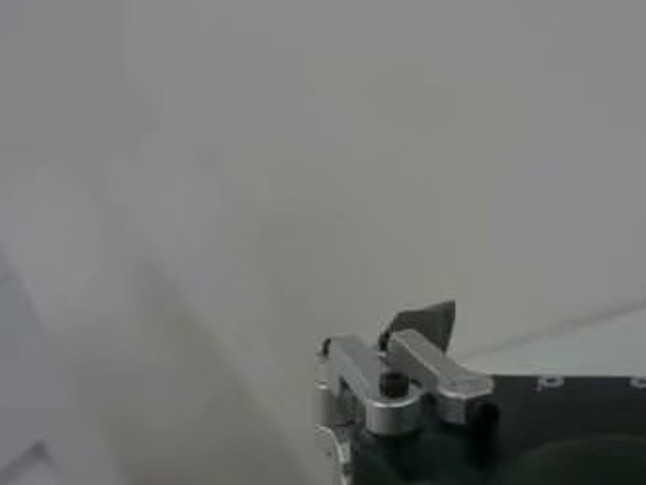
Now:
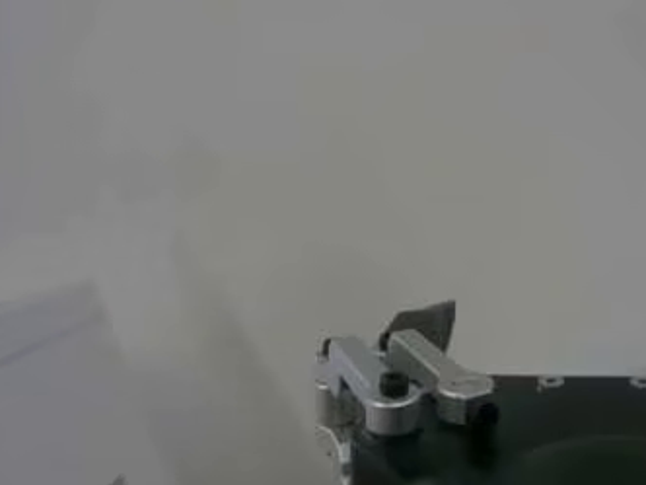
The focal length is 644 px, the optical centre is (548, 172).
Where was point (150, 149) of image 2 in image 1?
[59, 99]
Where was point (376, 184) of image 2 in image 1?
[306, 132]
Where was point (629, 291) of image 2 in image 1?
[575, 237]
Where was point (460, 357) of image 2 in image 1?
hidden
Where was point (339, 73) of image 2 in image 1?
[261, 13]
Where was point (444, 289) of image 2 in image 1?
[383, 240]
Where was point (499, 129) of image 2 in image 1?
[434, 71]
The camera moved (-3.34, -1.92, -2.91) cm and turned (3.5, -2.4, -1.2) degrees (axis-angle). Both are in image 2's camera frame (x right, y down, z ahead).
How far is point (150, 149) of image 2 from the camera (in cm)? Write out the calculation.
Same point in image 1: (59, 99)
Lens distortion: too large to triangulate
Depth ~ 73.3 cm
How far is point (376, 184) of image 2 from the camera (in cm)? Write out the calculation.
Same point in image 1: (306, 132)
Lens distortion: small
With the camera's turn undone = (306, 132) rotated by (-3.5, 2.4, 1.2) degrees = (337, 167)
Shift in x = 337 - 376 = -39 px
Pixels from centre = 337 - 548 = -211 px
Depth = (focal length * move right - pixels from centre * move ahead) / shift = (644 * (-3.34) - (-211) * (-2.91)) / (-39) = (-2150.96 - 614.01) / (-39) = -2764.97 / (-39) = 70.9 cm
